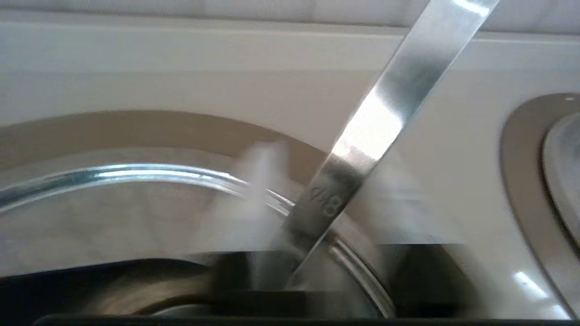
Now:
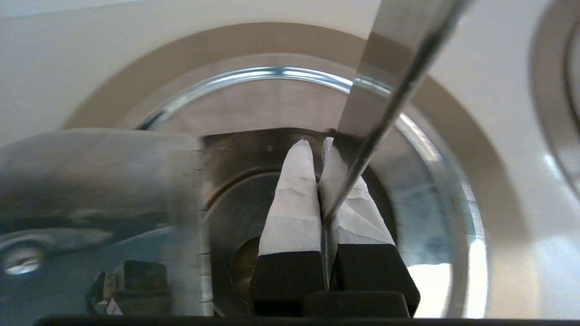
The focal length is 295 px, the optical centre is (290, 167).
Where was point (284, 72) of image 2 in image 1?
[168, 177]
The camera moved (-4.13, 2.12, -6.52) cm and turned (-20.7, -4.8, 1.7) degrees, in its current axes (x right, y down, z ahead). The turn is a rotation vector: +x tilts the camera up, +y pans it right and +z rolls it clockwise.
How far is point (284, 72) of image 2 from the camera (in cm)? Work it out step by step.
Match in image 1: (168, 177)
Lens distortion: small
Without the rotation = (168, 177) rotated by (20.7, 4.8, -1.7) degrees = (189, 72)
Disparity in x = 189 − 284 = -95 px
Pixels from centre = 189 − 290 = -101 px
Depth = (focal length × move right − pixels from centre × move ahead) / disparity = (295 × (-4.13) − (-101) × (-6.52)) / (-95) = (-1218.35 − 658.52) / (-95) = -1876.87 / (-95) = 19.8 cm
